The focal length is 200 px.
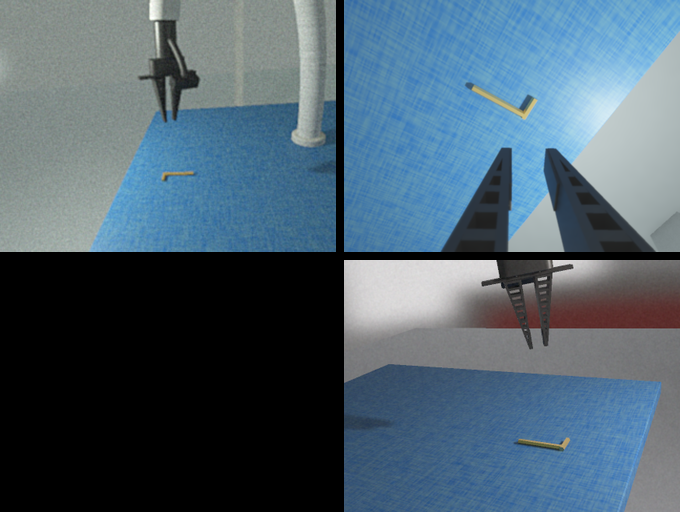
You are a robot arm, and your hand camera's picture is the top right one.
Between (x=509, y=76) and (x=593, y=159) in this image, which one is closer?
(x=509, y=76)

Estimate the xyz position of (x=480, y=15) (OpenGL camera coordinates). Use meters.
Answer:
(-0.037, 0.129, -0.230)

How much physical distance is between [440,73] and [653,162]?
63.51 inches

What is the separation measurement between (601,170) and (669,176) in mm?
542

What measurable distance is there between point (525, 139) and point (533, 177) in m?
0.07

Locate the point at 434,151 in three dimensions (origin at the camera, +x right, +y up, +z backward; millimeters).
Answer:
(-115, -39, -292)

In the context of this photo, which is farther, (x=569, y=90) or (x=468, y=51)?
(x=569, y=90)

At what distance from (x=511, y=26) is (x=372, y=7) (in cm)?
15.6

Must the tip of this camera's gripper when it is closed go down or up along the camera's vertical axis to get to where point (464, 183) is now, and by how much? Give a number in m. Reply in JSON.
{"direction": "down", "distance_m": 0.075}

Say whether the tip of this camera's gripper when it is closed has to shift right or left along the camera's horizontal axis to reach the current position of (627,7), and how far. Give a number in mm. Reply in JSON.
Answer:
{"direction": "right", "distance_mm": 132}

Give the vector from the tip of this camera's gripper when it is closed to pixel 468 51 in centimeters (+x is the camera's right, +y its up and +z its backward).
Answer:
(-6.2, 11.0, -13.5)

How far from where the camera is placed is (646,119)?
1.25 metres

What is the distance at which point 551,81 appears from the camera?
266 mm

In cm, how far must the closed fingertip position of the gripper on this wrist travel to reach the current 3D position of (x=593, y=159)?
136.6

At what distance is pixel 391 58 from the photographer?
0.24 m

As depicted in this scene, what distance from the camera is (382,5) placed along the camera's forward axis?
21.8 centimetres

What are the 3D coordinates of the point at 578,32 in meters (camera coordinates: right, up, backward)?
(0.084, 0.117, -0.245)

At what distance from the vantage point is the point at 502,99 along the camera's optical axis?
0.27 metres

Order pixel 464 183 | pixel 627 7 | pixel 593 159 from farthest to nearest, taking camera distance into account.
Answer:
pixel 593 159
pixel 464 183
pixel 627 7

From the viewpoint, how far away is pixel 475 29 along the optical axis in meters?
0.23

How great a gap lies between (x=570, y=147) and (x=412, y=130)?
0.776ft

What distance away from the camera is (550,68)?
25.9 centimetres

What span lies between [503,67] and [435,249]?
35.5cm

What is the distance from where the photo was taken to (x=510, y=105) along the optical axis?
268mm

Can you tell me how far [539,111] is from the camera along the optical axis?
0.921ft

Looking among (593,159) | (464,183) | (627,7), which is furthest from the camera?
(593,159)
